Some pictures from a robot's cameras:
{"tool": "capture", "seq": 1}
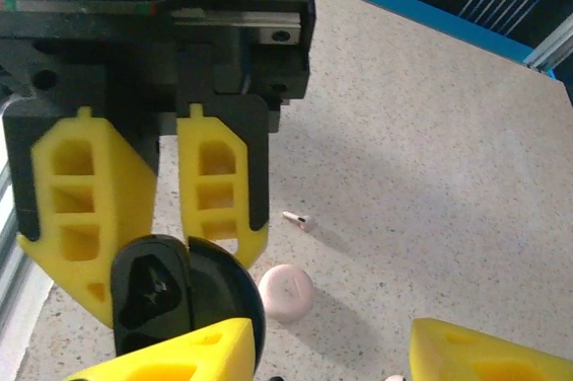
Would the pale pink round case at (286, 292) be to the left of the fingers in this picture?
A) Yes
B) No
A
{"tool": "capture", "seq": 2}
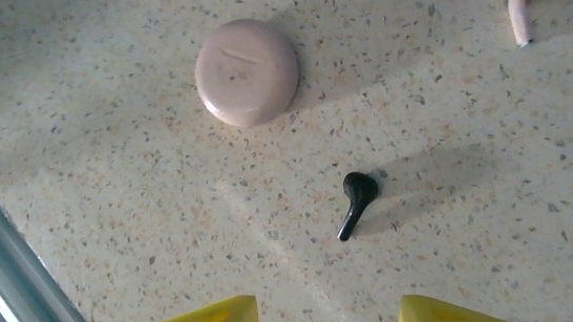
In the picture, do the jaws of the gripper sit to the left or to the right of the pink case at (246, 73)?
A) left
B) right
B
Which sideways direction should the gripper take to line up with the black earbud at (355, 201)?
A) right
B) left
A
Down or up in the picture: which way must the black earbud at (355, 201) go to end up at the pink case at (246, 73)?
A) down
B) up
B
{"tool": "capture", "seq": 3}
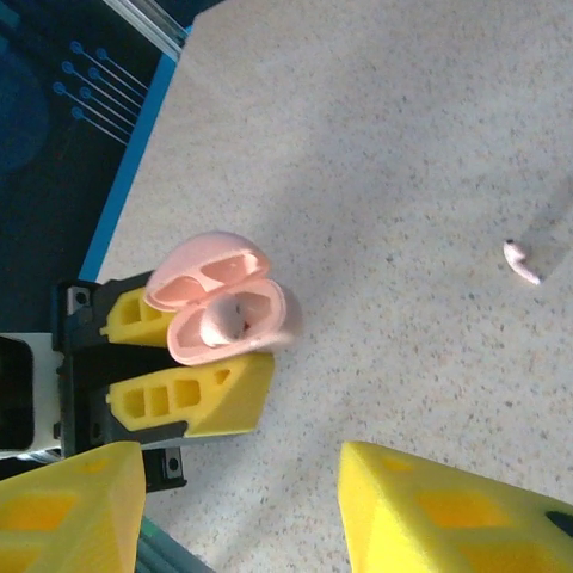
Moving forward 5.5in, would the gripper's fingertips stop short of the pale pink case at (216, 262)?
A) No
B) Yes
A
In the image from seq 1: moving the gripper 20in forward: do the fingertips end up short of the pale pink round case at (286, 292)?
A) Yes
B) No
B
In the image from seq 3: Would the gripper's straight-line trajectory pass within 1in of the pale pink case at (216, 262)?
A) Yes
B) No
A
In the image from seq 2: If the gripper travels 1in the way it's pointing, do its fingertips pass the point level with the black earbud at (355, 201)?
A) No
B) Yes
A
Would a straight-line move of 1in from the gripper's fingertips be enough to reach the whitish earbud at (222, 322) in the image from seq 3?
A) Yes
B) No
B
